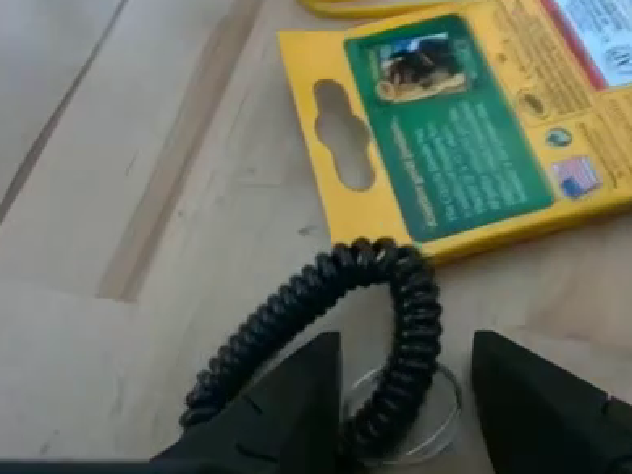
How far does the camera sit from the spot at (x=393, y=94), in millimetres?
Seen from the camera, the spot at (x=393, y=94) lies at a depth of 129 mm.

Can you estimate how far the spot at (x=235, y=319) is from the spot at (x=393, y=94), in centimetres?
Measured in 3D, the distance from the spot at (x=393, y=94) to the spot at (x=235, y=319) is 6.6 cm.

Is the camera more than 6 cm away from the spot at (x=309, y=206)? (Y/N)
Y

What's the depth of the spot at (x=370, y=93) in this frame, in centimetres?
The z-distance from the camera to the spot at (x=370, y=93) is 12.9 cm.

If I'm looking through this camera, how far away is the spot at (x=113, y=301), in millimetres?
The camera is separated from the spot at (x=113, y=301) by 125 mm.

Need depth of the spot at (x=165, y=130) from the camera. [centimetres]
From the viewpoint of this photo, the spot at (x=165, y=130) is 14.6 cm away.

